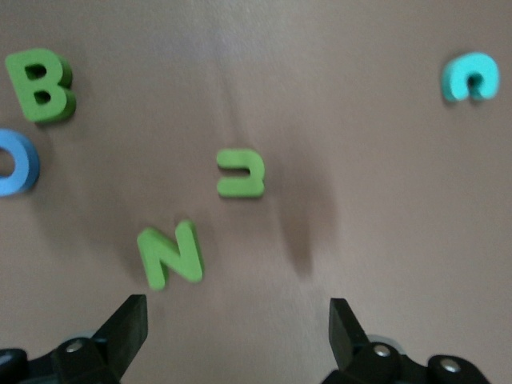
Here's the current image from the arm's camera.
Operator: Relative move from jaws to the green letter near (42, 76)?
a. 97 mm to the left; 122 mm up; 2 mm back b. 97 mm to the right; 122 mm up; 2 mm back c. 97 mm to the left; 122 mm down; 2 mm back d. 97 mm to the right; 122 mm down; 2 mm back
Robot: a. 97 mm to the left; 122 mm up; 2 mm back
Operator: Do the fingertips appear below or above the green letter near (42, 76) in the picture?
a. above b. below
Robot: b. below
